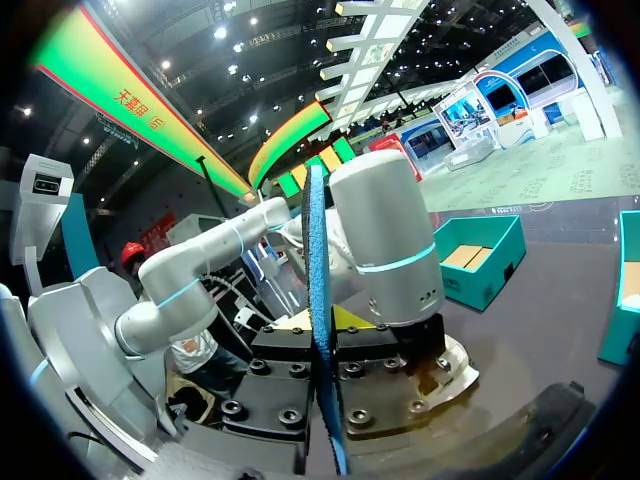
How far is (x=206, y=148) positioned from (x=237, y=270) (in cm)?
526.7

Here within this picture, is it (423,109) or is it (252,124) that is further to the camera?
(423,109)

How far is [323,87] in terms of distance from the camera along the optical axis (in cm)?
657.2

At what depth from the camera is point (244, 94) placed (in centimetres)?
529.6

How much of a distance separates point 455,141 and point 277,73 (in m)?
6.463

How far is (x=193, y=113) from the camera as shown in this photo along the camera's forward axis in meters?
4.808

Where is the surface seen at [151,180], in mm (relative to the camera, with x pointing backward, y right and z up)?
(-6053, -6716, 1927)

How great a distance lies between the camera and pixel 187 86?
3.870 metres

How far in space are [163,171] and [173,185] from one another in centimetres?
72.6

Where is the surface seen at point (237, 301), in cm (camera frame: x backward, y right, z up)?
(-219.9, -99.9, -82.1)

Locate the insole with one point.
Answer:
[317,290]

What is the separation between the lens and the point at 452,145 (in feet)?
21.627

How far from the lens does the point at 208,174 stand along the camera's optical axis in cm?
678.9

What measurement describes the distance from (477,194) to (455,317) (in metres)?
3.696

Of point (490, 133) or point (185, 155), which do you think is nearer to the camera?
point (490, 133)

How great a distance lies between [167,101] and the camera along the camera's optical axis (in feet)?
11.830

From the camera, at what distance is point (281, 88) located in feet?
19.054

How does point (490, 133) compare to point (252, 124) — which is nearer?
point (490, 133)
